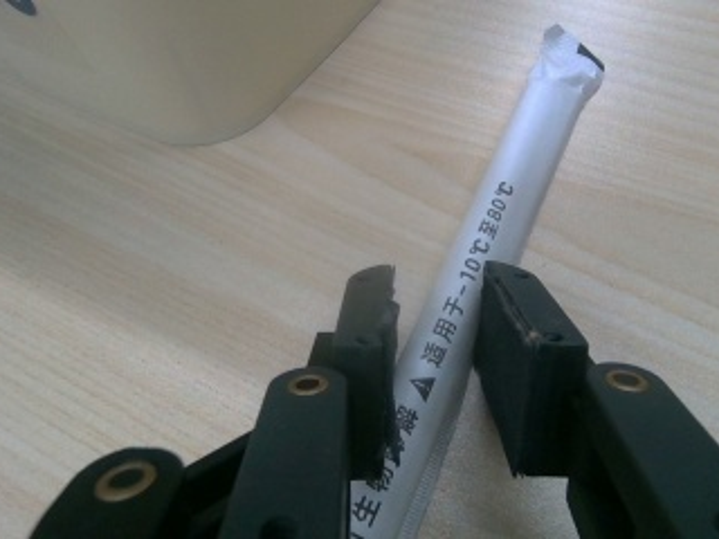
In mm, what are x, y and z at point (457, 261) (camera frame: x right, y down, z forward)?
(21, -2, 101)

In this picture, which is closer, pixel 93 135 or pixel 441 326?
pixel 441 326

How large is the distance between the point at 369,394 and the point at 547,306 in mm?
32

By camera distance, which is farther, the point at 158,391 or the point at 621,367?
the point at 158,391

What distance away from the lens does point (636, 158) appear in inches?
5.30

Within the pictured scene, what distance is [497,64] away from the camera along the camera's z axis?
0.158 meters

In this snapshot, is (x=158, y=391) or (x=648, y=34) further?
(x=648, y=34)

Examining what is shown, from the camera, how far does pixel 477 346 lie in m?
0.093

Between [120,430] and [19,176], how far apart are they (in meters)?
0.091

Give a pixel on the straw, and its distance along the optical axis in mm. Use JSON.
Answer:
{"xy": [502, 189], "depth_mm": 128}

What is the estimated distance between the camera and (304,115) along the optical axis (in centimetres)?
15.4

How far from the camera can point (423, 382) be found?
0.089 metres

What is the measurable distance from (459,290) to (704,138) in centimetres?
10.0

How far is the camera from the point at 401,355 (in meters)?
0.093

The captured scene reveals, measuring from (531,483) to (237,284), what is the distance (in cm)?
8.4

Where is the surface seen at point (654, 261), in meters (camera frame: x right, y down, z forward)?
(0.075, -0.002, 0.119)

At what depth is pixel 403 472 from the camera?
0.270 feet

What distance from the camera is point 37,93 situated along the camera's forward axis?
0.563 feet
